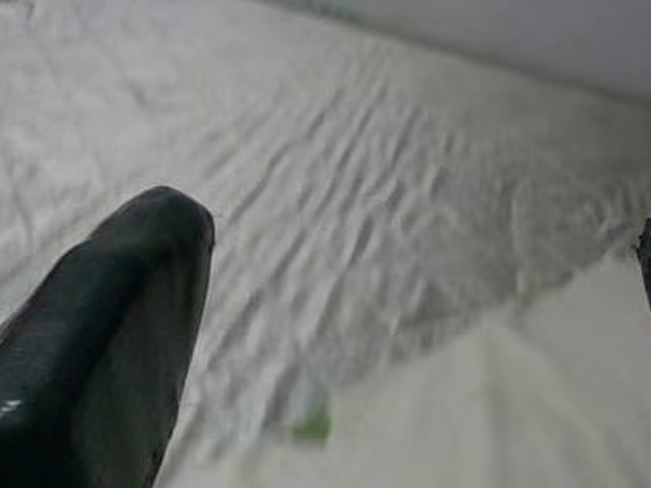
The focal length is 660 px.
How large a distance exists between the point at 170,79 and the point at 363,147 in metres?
0.32

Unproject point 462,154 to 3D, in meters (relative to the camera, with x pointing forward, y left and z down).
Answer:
(0.989, -0.207, -0.135)

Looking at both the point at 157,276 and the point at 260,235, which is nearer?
the point at 157,276

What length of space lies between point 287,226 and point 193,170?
149mm

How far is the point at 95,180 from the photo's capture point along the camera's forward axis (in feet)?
2.57

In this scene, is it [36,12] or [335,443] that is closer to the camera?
[335,443]

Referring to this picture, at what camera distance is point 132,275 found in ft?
0.24

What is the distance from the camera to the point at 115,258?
0.07 meters

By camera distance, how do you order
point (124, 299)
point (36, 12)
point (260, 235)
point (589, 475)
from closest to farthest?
point (124, 299) → point (589, 475) → point (260, 235) → point (36, 12)

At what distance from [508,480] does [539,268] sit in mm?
475

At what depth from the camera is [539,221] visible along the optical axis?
0.87m

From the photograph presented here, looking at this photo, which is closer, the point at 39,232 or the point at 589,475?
the point at 589,475

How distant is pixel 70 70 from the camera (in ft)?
3.25

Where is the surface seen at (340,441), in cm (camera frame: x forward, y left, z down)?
(40.1, -1.0, 11.5)

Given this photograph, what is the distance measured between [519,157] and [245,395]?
626 mm

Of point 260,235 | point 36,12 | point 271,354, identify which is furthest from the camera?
point 36,12

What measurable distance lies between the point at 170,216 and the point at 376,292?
624 millimetres

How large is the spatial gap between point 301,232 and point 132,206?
26.64 inches

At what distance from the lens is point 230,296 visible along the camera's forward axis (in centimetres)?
66.5

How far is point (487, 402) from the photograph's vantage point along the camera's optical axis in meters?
0.41

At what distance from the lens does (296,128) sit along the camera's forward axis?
96.6 centimetres

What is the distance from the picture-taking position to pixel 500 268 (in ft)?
2.55

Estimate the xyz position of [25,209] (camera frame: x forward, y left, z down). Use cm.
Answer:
(72.3, 31.2, -3.7)
